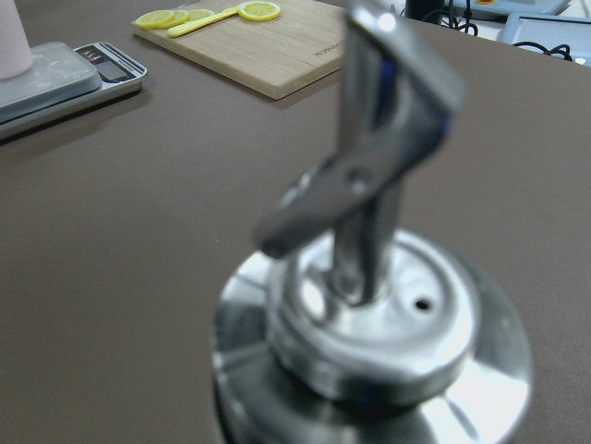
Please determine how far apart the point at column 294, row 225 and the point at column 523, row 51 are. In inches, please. 21 inches
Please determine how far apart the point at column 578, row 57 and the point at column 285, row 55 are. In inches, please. 19 inches
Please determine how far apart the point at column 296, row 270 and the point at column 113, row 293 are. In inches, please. 8 inches
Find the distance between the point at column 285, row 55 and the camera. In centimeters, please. 52 centimeters
